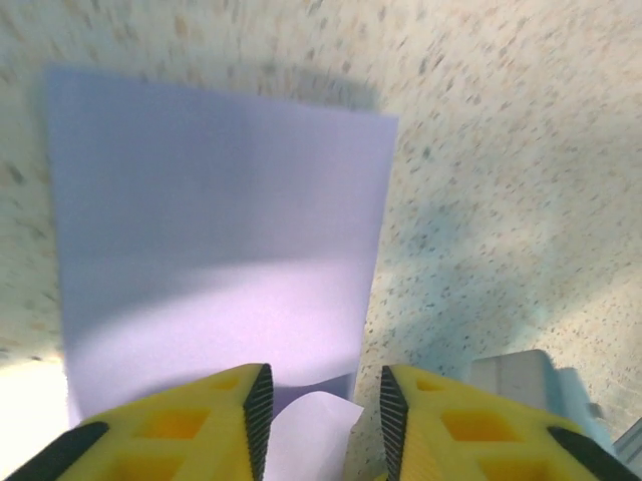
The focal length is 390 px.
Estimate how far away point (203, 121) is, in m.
0.108
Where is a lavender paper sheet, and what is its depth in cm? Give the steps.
Position in the image: (219, 215)
Opposite edges: (58, 246), (379, 227)
Size in pixels = √((379 - 58)² + (246 - 227)²) = 322 px
Physical size ≈ 10.3 cm
Depth = focal length × physical size / size in pixels = 390 × 10.3 / 322 = 12.5 cm
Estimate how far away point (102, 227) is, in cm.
10.1
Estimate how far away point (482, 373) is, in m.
0.125
